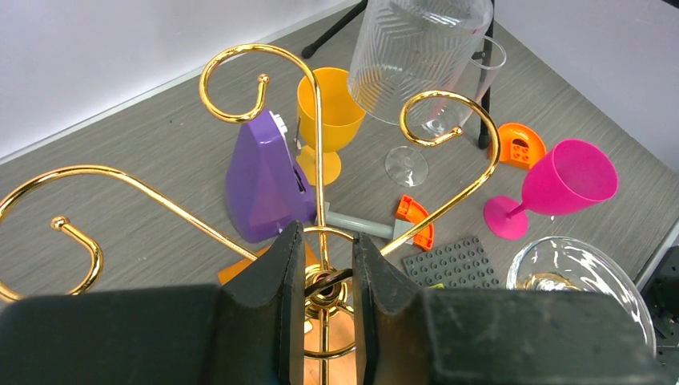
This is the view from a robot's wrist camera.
Q: How far is pixel (515, 76) from where the picture was taken? Give it in mm.
A: 696 millimetres
Q: What is the distance between the camera and pixel (332, 295)? Give it in mm.
A: 148 millimetres
Q: Which is nearer in depth, pixel (540, 37) or pixel (278, 334)?
A: pixel (278, 334)
Q: Hey, which is nearer the camera, pixel (112, 64) or pixel (552, 123)?
A: pixel (112, 64)
Q: Distance of pixel (366, 95) from the lens? Give it in mm.
A: 217 millimetres
Q: What's the length of the vector from pixel (366, 95) to pixel (278, 334)? Give it in mm.
A: 180 millimetres
